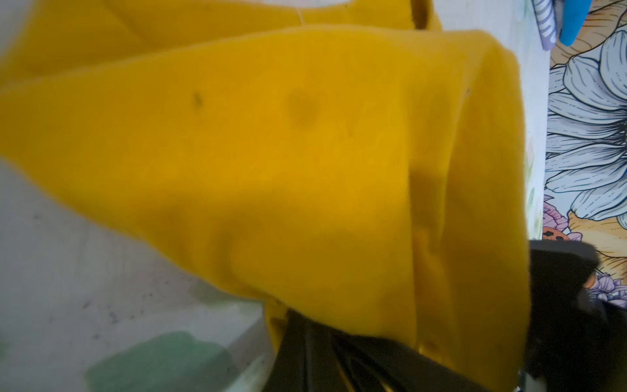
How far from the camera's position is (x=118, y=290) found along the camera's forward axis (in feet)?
0.208

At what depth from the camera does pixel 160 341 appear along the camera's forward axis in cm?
7.0

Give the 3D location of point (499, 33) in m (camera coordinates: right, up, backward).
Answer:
(0.201, 0.150, -0.228)

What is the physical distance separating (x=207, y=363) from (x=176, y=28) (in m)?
0.103

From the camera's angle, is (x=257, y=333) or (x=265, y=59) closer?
(x=265, y=59)

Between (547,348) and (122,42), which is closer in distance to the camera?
(122,42)

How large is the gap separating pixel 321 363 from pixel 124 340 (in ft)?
0.191

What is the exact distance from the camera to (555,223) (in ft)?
1.621

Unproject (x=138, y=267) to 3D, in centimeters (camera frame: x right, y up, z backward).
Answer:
(-5.0, -2.2, -6.6)

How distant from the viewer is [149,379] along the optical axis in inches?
2.74

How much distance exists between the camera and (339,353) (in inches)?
3.34

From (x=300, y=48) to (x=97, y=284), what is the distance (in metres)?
0.083

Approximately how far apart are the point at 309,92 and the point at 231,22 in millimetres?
33

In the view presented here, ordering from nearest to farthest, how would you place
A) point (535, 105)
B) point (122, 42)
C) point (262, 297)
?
point (122, 42), point (262, 297), point (535, 105)

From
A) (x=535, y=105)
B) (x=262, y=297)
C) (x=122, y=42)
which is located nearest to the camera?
(x=122, y=42)

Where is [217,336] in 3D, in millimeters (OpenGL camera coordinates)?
(-33, -51, -81)

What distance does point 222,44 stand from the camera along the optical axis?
61 mm

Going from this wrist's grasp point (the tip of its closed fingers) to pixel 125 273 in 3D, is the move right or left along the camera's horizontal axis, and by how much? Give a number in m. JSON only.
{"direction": "left", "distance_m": 0.052}

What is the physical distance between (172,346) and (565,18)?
530 mm

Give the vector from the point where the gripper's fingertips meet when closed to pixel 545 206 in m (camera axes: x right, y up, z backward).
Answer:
(0.545, 0.013, -0.406)

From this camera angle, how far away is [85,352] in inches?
2.37

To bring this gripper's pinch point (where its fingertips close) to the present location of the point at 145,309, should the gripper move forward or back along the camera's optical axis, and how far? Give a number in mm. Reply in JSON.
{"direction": "back", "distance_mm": 27}

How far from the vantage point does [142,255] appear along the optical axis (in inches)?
2.60

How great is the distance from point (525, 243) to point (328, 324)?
0.279ft

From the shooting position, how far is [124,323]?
0.212ft

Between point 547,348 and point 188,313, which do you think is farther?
point 547,348

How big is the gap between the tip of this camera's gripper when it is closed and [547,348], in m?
0.111
